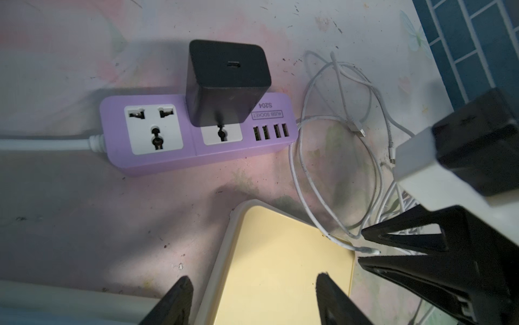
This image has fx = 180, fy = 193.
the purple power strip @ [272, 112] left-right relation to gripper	Right
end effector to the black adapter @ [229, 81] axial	53 millimeters
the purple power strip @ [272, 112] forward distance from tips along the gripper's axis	115 millimeters
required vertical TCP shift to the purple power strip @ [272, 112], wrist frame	59 millimeters up
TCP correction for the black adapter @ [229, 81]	14 millimeters to the left, 85 millimeters up
